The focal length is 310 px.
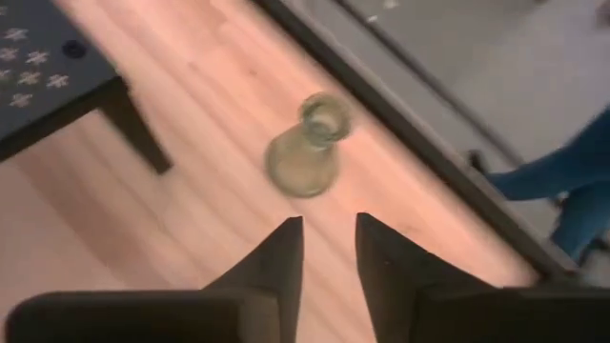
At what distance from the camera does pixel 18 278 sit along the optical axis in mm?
222

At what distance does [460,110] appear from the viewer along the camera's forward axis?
1527 millimetres

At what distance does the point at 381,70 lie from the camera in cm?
149.4

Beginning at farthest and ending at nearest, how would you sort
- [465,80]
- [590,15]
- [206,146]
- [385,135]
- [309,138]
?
[590,15], [465,80], [385,135], [206,146], [309,138]

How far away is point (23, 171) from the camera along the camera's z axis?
24.7 cm

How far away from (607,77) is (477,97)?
3.324 ft

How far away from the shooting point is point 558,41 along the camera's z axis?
1878 mm

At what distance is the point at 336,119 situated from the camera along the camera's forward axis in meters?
0.220

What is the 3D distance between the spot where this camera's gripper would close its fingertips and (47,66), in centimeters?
14.6

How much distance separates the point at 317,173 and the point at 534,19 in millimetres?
2349

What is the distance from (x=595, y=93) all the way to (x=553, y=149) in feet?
1.921

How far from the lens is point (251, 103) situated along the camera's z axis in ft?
1.020

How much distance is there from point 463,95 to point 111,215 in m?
1.691

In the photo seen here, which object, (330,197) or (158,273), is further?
(330,197)

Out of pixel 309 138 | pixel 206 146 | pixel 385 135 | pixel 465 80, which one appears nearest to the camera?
pixel 309 138

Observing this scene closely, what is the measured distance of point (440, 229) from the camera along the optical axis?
12.16 inches

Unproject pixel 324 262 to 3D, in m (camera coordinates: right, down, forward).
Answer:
(0.019, 0.079, 0.273)

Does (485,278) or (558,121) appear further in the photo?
(558,121)

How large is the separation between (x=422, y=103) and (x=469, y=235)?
1.298m

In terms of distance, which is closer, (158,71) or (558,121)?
(158,71)

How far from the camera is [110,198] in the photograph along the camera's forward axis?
0.253 meters

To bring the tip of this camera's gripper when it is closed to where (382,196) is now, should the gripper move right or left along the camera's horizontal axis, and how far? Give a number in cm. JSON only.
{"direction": "right", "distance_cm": 6.9}

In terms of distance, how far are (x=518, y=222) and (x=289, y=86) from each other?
0.276m

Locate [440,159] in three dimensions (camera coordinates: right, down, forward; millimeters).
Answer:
(143, -14, 319)

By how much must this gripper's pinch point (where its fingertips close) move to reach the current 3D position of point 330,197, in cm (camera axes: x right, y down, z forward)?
(1.6, 0.5, 18.5)

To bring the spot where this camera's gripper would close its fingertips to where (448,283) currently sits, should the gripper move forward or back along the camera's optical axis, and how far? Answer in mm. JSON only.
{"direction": "back", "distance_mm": 50}

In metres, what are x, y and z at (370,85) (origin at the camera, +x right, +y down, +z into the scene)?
(0.072, -0.093, 0.327)
